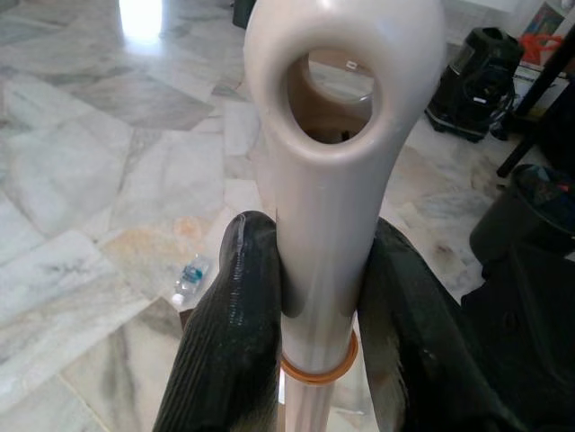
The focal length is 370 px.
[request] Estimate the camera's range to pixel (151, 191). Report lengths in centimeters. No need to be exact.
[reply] 111
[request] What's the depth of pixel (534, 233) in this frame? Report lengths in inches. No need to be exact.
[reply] 40
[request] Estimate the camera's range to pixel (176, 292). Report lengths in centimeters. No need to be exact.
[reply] 89
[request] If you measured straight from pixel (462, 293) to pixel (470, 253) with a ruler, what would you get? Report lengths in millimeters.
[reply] 187
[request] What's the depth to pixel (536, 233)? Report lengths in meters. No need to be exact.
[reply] 1.01
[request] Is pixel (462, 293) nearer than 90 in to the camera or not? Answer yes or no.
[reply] Yes
